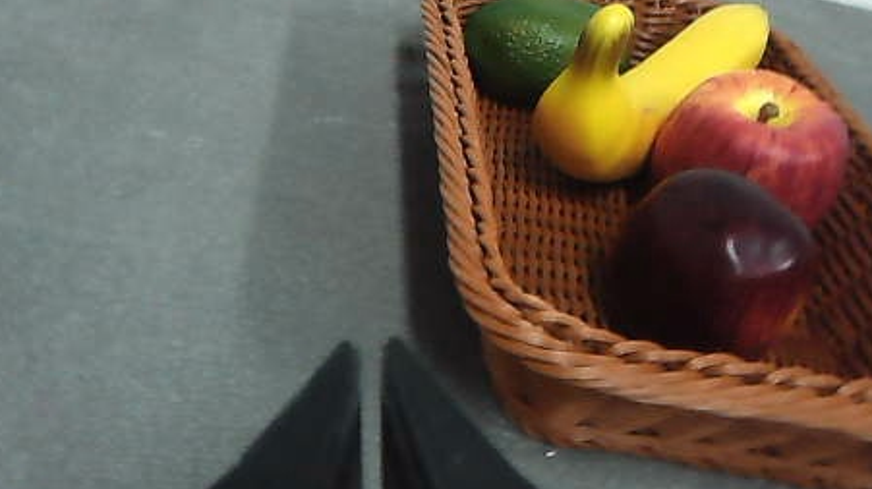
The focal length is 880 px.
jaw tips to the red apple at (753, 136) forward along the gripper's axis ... 204 mm
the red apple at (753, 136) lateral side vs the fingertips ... Right
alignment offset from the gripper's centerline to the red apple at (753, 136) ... 140 mm to the right; 37 mm down
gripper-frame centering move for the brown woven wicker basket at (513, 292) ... 36 mm to the right; 43 mm down
